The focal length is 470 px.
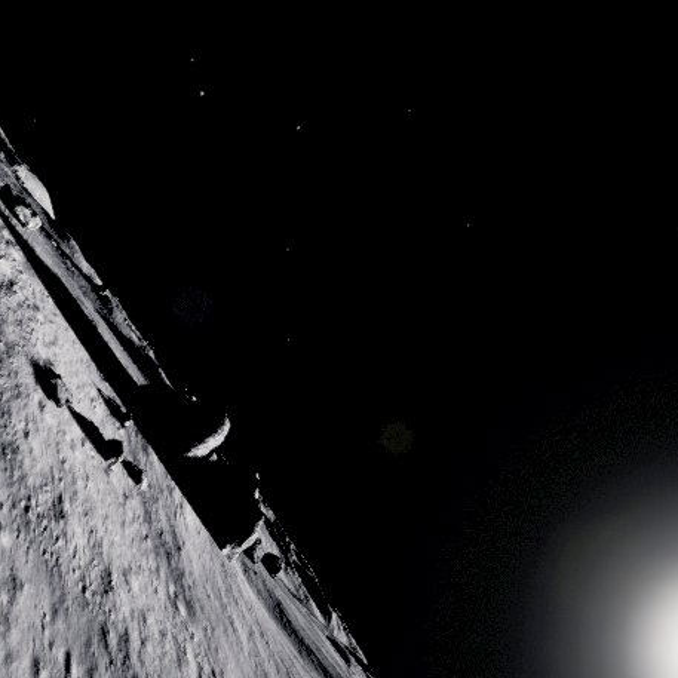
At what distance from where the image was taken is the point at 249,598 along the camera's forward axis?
47.5 meters

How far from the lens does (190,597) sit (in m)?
28.1

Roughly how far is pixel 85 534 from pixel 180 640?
28.4 feet

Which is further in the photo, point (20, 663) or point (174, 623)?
point (174, 623)

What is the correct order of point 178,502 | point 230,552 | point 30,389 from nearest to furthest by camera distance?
1. point 30,389
2. point 178,502
3. point 230,552

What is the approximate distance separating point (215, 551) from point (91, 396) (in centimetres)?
2252

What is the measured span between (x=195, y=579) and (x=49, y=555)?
771 inches

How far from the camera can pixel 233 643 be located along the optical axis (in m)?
31.0

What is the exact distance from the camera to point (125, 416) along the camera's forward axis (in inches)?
1271

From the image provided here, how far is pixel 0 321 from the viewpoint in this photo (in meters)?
20.3

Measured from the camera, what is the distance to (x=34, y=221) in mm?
33809

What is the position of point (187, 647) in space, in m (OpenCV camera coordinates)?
(-7.84, 15.87, 22.47)

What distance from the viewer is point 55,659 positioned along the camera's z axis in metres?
11.6

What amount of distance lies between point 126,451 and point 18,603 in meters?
20.2

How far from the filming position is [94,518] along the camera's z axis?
64.7 ft

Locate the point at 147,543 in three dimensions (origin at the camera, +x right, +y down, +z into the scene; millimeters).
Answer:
(-11165, 11895, 25717)

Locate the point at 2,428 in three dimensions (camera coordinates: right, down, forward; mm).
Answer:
(-11924, 3174, 15696)

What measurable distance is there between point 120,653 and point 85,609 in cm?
234

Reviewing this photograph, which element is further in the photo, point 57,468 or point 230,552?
point 230,552

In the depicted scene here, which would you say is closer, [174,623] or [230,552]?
[174,623]

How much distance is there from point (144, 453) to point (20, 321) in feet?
52.3

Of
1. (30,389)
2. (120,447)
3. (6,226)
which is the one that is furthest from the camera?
(6,226)

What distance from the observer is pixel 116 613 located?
16.8 metres
